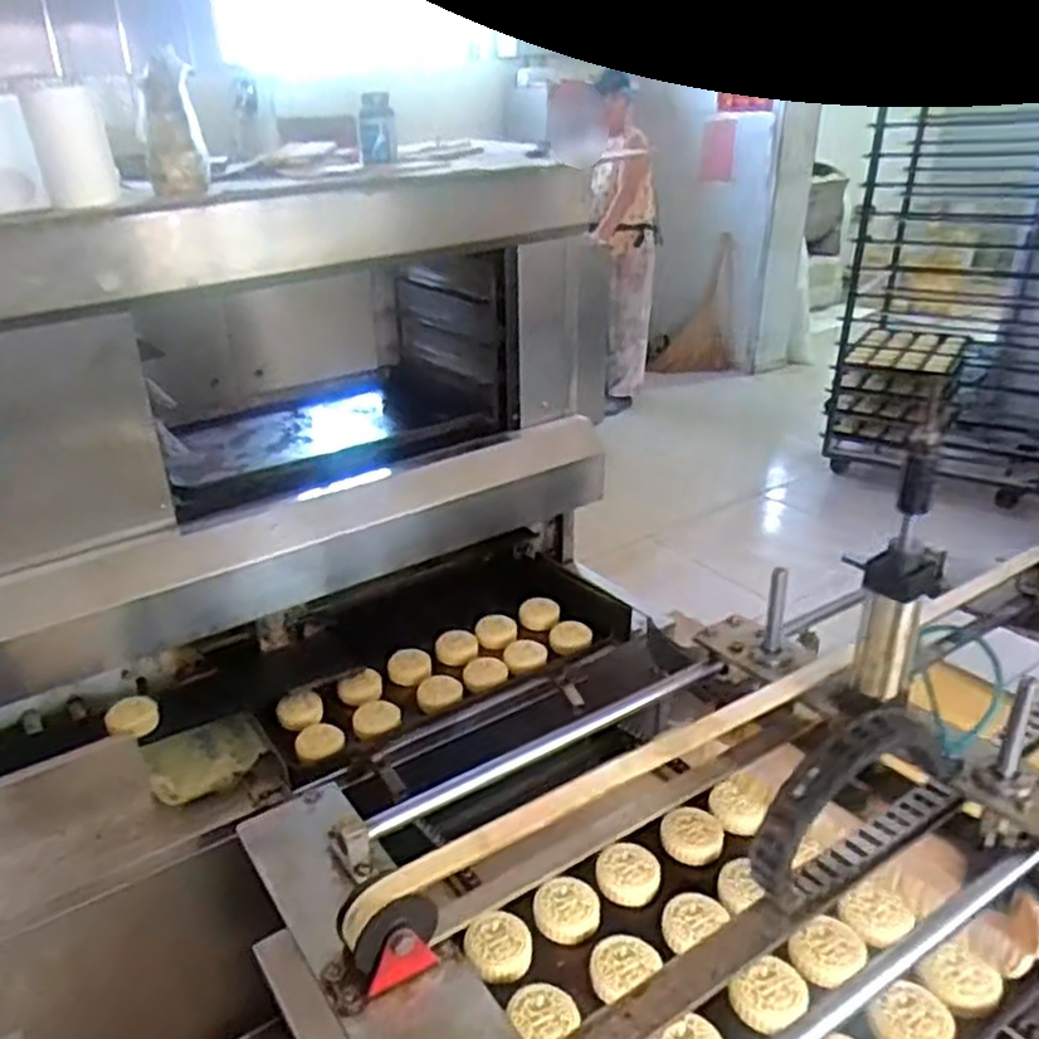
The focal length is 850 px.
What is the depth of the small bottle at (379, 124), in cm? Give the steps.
Endpoints: (374, 91), (379, 165)
Actual size ≈ 12.3 cm
Apparent size = sqrt((379 - 374)^2 + (165 - 91)^2) = 74 px
Depth = focal length * actual size / apparent size = 850 * 12.3 / 74 = 141.3 cm
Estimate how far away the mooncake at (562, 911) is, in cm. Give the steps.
Endpoints: (566, 875), (566, 946)
Actual size ≈ 7.7 cm
Apparent size = 946 - 875 = 71 px
Depth = focal length * actual size / apparent size = 850 * 7.7 / 71 = 92.2 cm
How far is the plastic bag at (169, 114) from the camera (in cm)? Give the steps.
Endpoints: (156, 50), (188, 197)
Actual size ≈ 19.6 cm
Apparent size = sqrt((188 - 156)^2 + (197 - 50)^2) = 150 px
Depth = focal length * actual size / apparent size = 850 * 19.6 / 150 = 111.1 cm
